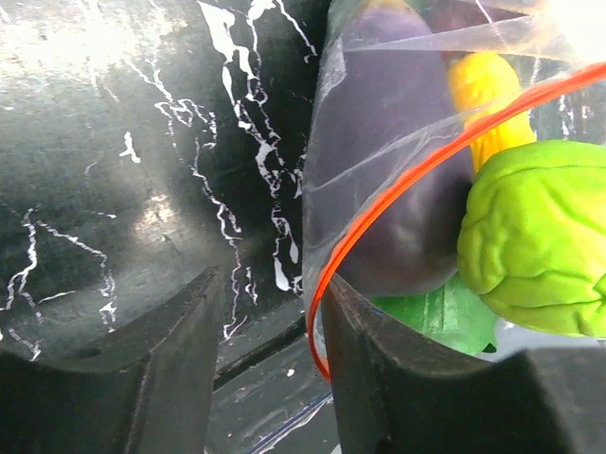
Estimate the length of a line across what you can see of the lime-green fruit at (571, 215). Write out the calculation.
Real span: about 6.1 cm
Endpoints: (571, 142), (571, 335)
Span in pixels = 335 - 142 = 193 px
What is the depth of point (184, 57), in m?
0.22
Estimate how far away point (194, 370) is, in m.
0.09
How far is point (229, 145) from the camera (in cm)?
24.2
